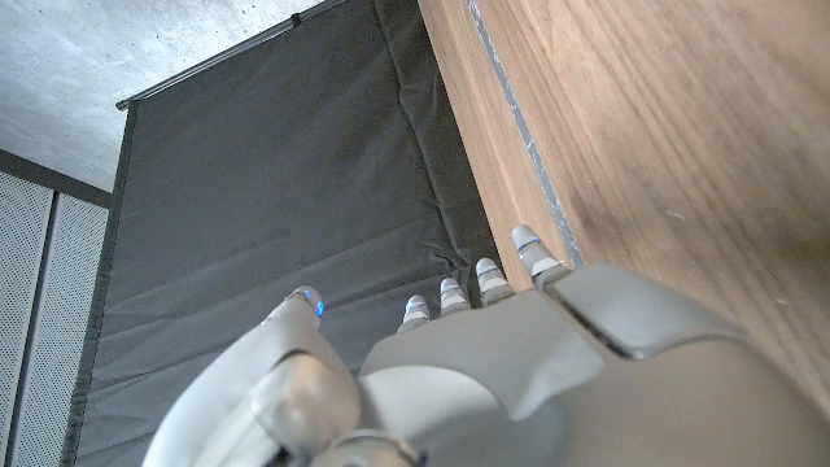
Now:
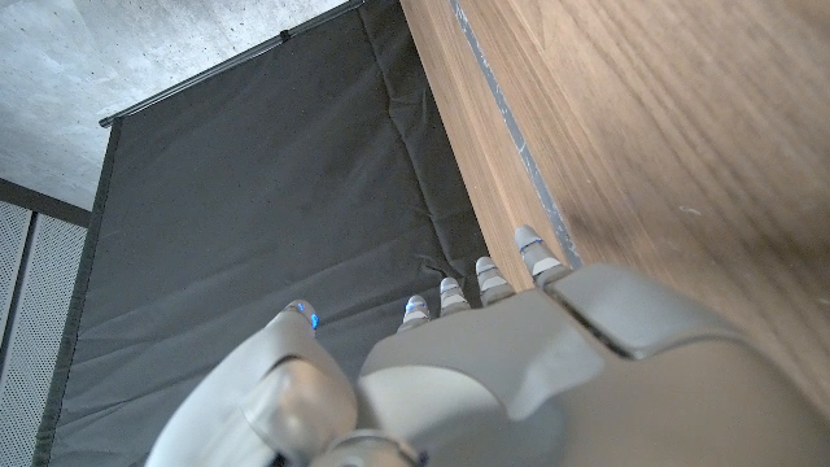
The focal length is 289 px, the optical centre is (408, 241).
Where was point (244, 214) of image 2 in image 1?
[258, 199]
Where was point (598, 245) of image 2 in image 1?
[596, 241]
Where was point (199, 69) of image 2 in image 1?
[211, 52]
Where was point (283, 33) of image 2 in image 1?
[294, 16]
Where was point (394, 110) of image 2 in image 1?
[405, 98]
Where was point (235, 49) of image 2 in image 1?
[246, 33]
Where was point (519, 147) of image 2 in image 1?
[526, 143]
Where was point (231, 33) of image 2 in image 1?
[243, 15]
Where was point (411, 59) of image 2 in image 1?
[423, 45]
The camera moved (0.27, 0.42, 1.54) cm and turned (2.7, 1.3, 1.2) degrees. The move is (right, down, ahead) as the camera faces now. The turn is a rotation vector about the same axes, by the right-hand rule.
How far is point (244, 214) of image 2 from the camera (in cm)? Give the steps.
Same point in image 1: (258, 199)
Lens distortion: small
Corrected for the turn = (258, 199) rotated by (-2.7, -1.3, -1.2) degrees = (250, 216)
Parallax in x = 250 - 244 = 6 px, too small to triangulate
Depth by eye ~ 61.9 cm
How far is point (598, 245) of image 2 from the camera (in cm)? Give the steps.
Same point in image 1: (596, 241)
Lens distortion: small
Corrected for the turn = (596, 241) rotated by (-2.7, -1.3, -1.2) degrees = (587, 251)
Parallax in x = 587 - 598 = -11 px
Pixels from centre = 587 - 408 = 179 px
Depth = (focal length * move right - pixels from centre * move ahead) / parallax = (289 * 0.27 - 179 * 1.54) / (-11) = (78.03 - 275.66) / (-11) = -197.63 / (-11) = 18.0 cm
